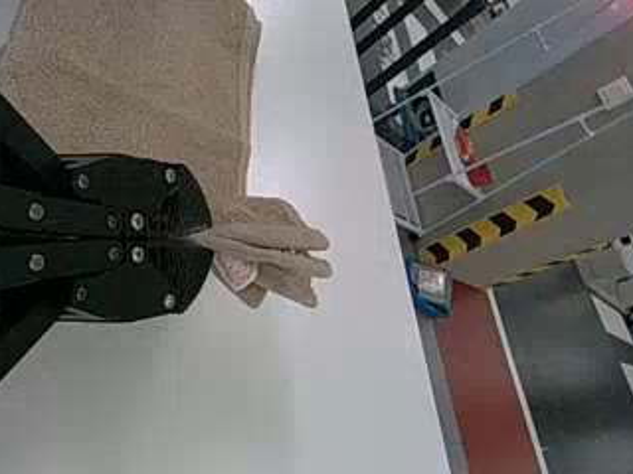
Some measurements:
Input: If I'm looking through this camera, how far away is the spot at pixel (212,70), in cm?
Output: It's roughly 38.7 centimetres from the lens.
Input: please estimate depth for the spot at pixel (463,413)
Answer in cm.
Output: 214.7 centimetres.
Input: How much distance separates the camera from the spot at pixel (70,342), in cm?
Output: It's roughly 23.1 centimetres from the lens.
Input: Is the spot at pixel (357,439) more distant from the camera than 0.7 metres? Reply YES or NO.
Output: NO.
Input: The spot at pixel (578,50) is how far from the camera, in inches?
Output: About 77.0 inches from the camera.
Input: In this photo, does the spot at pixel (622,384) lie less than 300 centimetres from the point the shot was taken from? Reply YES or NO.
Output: NO.
